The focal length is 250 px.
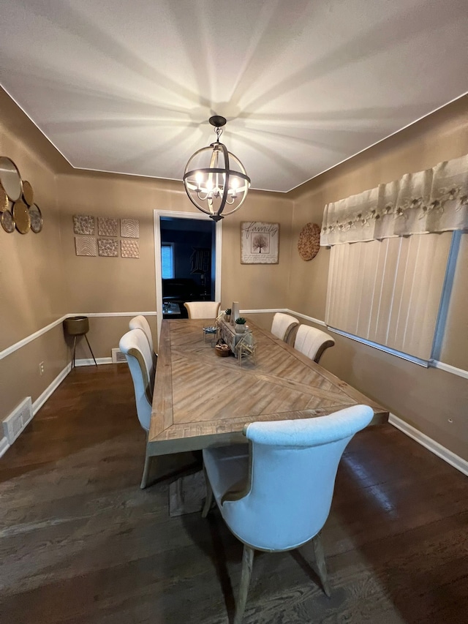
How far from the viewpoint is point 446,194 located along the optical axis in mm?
1792

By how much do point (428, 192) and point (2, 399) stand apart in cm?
359

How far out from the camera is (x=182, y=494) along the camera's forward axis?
1551 mm

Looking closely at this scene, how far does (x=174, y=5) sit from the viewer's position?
3.43 feet

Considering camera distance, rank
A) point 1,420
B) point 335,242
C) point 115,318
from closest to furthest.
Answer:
1. point 1,420
2. point 335,242
3. point 115,318

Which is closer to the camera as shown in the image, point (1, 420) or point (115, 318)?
point (1, 420)

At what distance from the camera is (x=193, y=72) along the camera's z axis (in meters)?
1.40

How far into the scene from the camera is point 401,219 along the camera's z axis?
2.12 m

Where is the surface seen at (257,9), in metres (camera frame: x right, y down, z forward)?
(0.10, -1.29, 1.06)

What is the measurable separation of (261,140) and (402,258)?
62.8 inches

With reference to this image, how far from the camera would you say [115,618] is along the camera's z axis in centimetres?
100

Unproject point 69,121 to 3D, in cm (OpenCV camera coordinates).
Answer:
(-125, -146, 190)

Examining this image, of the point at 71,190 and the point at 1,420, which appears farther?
the point at 71,190

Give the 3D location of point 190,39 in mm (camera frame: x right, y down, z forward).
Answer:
(-210, -1315, 1200)

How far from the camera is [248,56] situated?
4.25ft

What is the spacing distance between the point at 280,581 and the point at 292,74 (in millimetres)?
2577

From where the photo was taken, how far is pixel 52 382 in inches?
107

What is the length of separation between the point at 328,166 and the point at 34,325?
3.38 metres

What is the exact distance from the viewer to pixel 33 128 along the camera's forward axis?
1995mm

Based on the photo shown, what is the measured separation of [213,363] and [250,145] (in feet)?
6.46

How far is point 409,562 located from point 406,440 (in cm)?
108

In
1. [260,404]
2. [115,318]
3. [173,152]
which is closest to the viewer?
[260,404]

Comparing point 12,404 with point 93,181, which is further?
point 93,181
